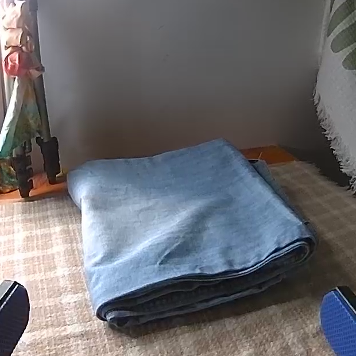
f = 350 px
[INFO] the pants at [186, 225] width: 236 mm
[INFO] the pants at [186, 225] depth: 376 mm
